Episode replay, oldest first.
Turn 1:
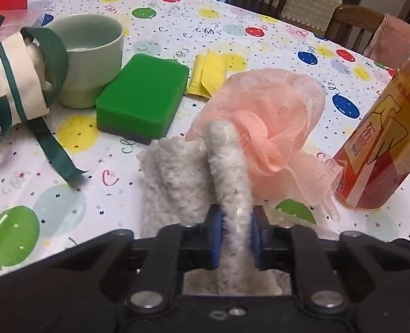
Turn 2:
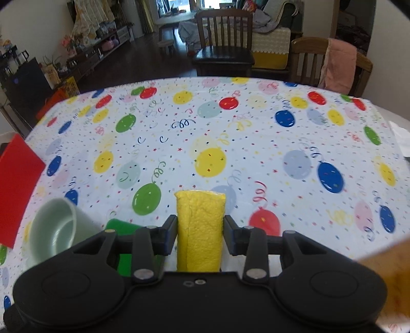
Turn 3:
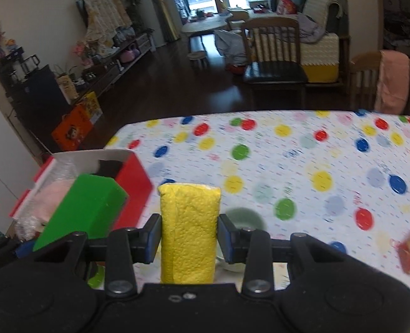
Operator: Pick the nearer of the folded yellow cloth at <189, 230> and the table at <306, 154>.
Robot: The folded yellow cloth.
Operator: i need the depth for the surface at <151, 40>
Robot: Approximately 396.4 centimetres.
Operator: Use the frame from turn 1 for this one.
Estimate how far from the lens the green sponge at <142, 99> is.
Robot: Approximately 27.6 centimetres.
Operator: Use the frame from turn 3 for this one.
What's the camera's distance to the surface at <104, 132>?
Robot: Approximately 225.0 centimetres.
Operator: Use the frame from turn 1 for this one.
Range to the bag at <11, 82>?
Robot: Approximately 20.0 centimetres.
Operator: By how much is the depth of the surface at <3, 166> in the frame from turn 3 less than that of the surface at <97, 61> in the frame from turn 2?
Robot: 97.5 centimetres.
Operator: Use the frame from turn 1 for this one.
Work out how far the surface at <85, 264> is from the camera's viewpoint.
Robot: Approximately 8.0 centimetres.
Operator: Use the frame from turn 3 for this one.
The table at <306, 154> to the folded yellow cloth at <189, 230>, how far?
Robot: Approximately 41.8 centimetres.
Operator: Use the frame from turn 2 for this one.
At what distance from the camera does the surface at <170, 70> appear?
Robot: Approximately 203.5 centimetres.
